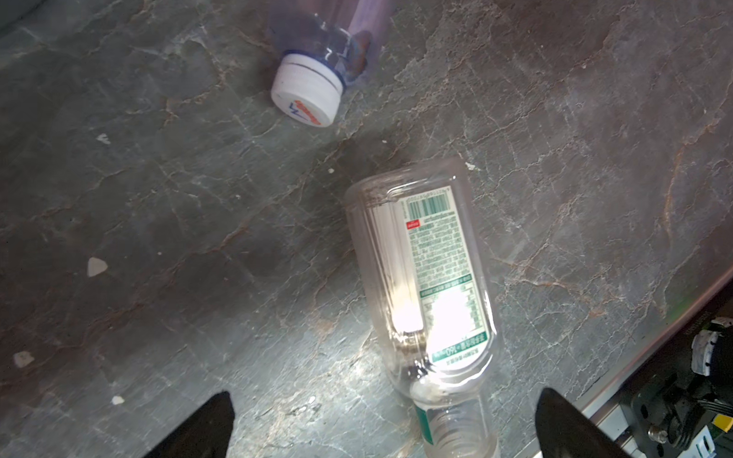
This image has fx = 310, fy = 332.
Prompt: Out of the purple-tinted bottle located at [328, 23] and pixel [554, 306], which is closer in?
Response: the purple-tinted bottle located at [328, 23]

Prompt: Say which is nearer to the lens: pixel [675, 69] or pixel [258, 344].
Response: pixel [258, 344]

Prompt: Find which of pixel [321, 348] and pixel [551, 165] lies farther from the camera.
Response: pixel [551, 165]

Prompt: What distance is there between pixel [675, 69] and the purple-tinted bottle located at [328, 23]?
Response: 0.313m

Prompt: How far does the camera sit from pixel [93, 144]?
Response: 0.161m

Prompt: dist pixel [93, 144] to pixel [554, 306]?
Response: 0.297m

